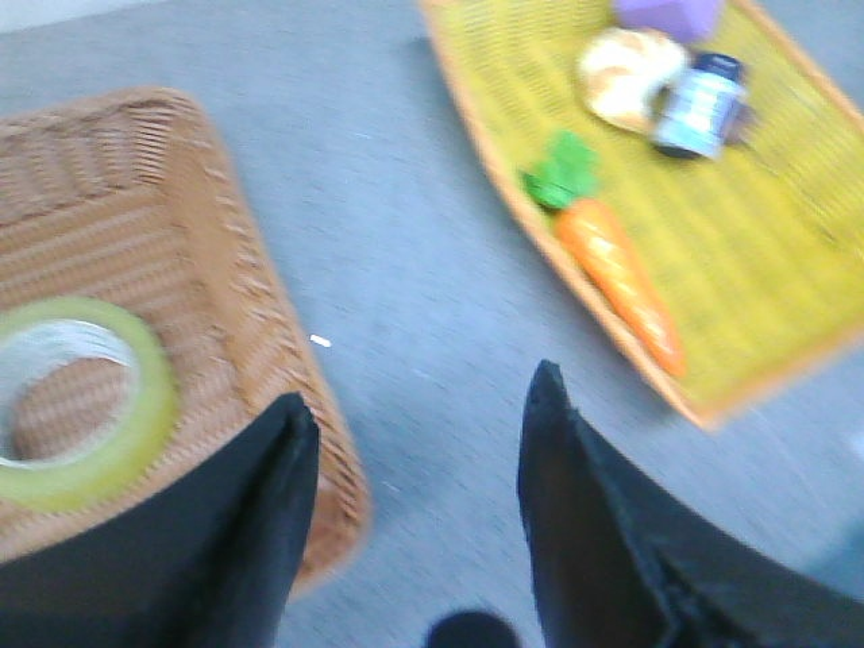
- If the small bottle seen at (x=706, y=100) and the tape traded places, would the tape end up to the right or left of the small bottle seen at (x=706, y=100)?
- right
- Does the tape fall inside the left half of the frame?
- yes
